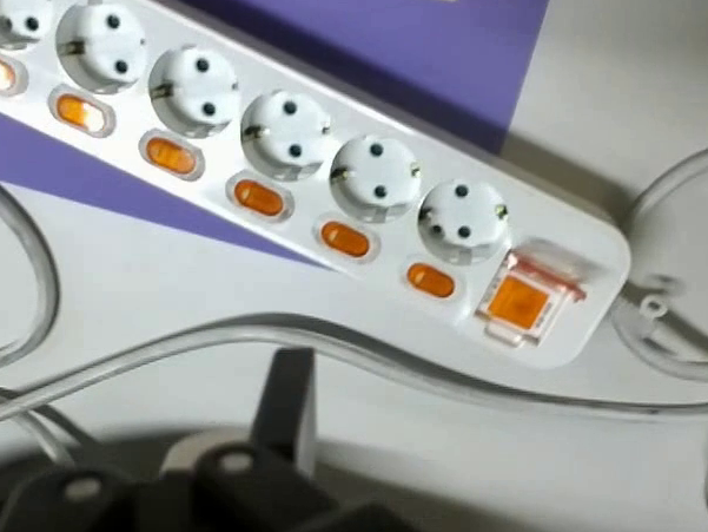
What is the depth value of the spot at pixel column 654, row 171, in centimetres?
39.4 centimetres
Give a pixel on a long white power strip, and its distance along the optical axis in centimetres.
column 217, row 163, 38.1 centimetres
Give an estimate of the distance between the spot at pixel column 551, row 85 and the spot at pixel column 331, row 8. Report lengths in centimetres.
10.4 centimetres
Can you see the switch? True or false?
True
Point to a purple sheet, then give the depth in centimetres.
column 444, row 81, 39.2 centimetres
